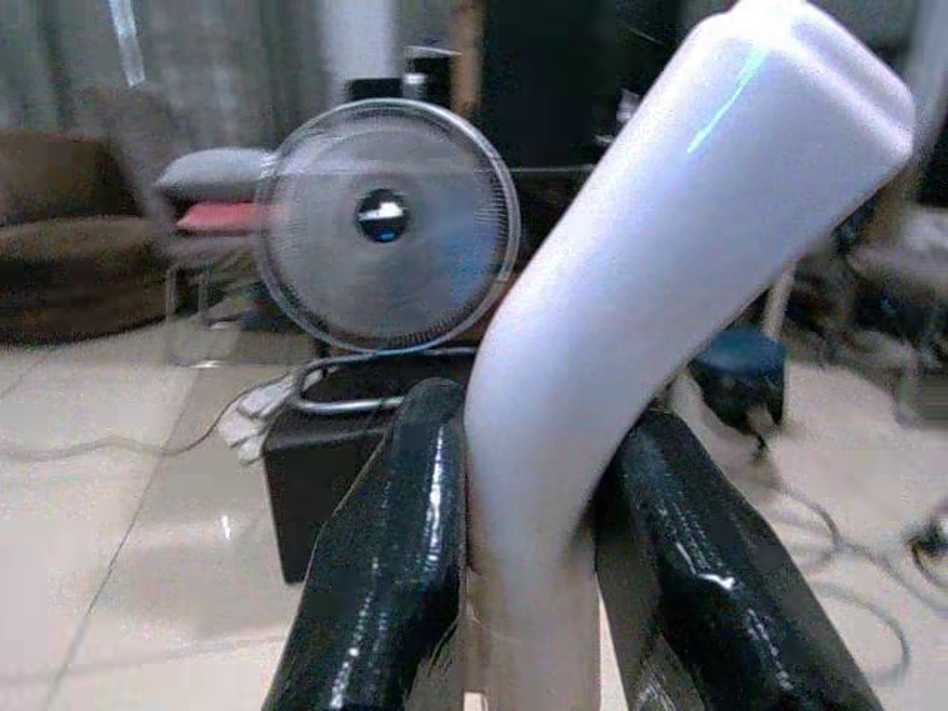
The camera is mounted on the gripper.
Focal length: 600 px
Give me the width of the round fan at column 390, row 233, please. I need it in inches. The estimated width of the round fan at column 390, row 233 is 16.7 inches.
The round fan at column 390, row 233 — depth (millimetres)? Along the camera's viewing axis, the round fan at column 390, row 233 is 974 millimetres out.
